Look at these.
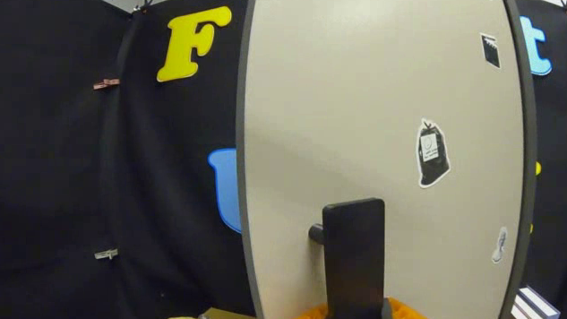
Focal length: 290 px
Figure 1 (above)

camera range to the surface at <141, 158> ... 1.00 metres
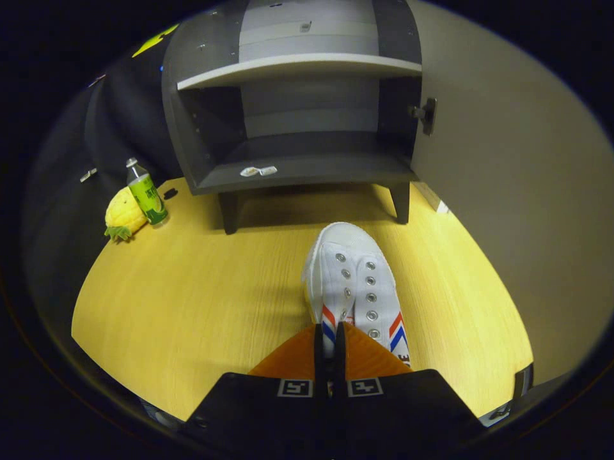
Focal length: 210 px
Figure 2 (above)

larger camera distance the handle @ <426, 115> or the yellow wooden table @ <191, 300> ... the yellow wooden table
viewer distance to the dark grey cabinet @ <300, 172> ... 0.29 metres
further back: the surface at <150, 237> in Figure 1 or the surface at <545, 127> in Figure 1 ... the surface at <150, 237> in Figure 1
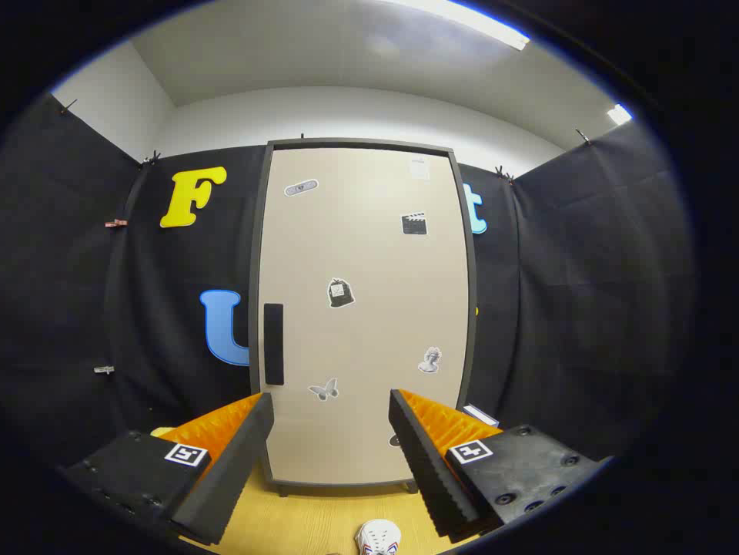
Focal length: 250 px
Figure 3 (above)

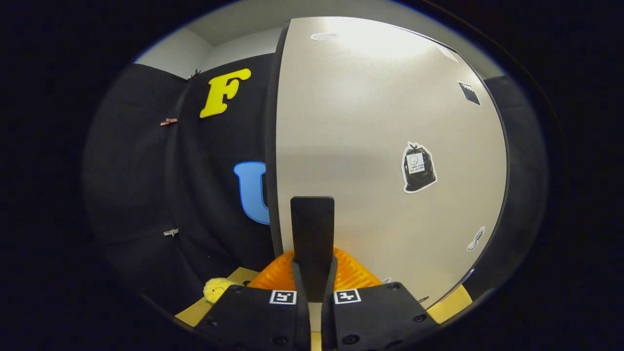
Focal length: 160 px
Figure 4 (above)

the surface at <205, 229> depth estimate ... 0.68 metres
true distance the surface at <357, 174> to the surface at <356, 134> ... 0.04 metres
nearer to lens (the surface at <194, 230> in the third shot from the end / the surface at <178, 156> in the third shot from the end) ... the surface at <178, 156> in the third shot from the end
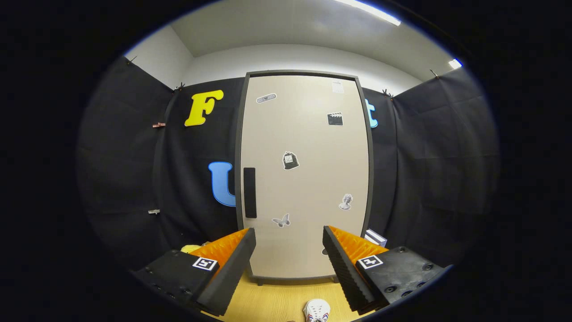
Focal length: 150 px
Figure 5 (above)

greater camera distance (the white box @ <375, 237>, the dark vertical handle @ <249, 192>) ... the white box
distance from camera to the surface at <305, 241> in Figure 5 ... 0.37 metres
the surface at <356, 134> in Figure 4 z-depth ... 0.14 metres
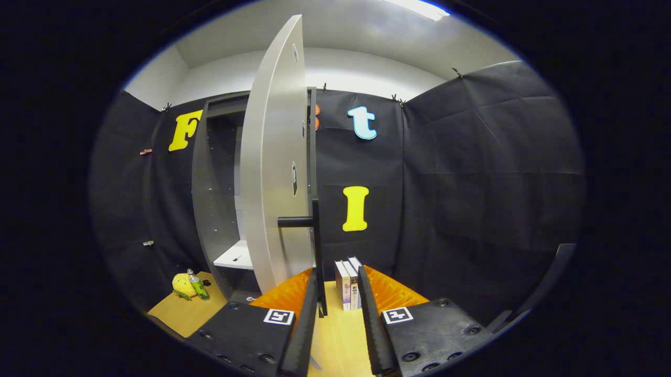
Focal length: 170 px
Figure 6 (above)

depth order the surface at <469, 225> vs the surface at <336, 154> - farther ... the surface at <336, 154>
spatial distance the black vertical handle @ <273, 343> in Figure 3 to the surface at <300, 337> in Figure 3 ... 0.04 metres
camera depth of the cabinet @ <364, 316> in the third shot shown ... 0.39 metres
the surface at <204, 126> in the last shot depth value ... 0.39 metres
